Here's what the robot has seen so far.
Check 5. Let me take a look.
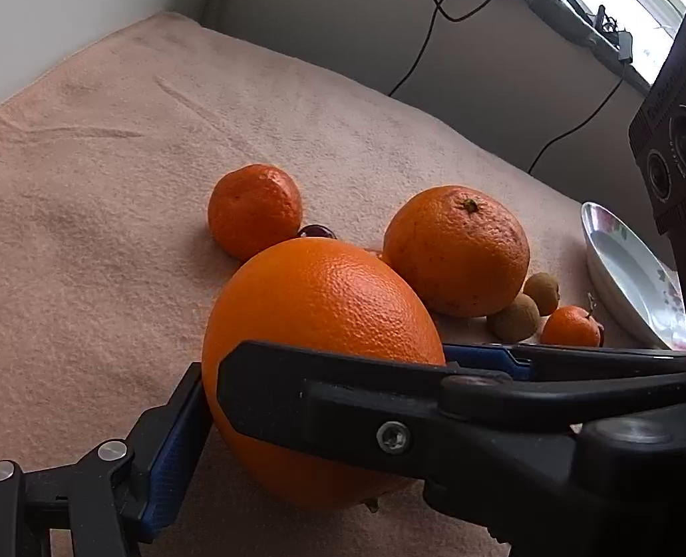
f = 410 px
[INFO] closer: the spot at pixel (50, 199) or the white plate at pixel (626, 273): The spot at pixel (50, 199)
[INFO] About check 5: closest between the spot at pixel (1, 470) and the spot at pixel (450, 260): The spot at pixel (1, 470)
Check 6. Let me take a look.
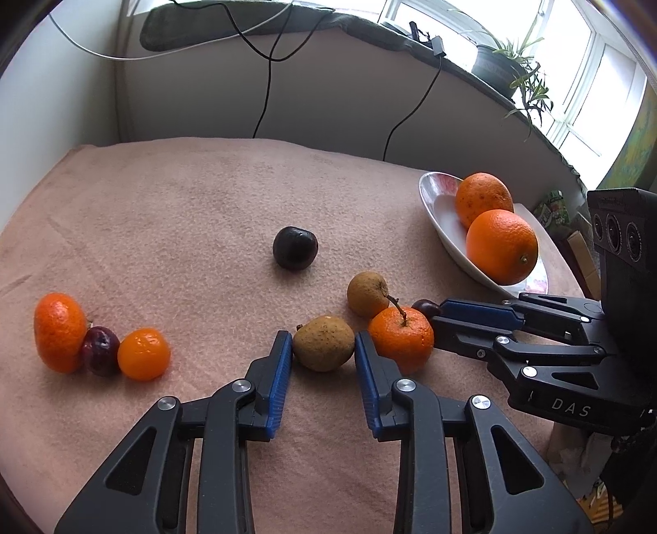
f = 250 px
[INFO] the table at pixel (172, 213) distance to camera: 15.9 cm
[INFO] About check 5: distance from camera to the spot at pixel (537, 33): 41.1 cm
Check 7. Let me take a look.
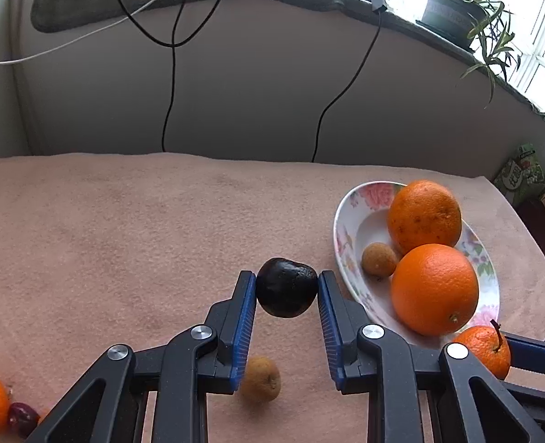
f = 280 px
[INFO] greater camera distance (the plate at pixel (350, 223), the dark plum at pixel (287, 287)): The plate
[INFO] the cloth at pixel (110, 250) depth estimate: 18.3 cm
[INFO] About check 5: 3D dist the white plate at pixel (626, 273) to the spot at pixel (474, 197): 28.8 cm
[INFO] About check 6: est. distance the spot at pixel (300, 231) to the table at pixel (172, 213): 10.0 cm
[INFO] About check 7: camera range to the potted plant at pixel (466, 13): 32.5 cm
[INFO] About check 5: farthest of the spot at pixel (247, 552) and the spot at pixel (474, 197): The spot at pixel (474, 197)
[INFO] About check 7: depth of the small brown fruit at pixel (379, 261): 20.2 cm
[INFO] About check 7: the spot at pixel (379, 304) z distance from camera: 18.5 cm
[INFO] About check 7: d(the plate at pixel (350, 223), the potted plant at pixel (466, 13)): 51.1 cm
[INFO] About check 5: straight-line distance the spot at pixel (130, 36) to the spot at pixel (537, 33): 46.6 cm
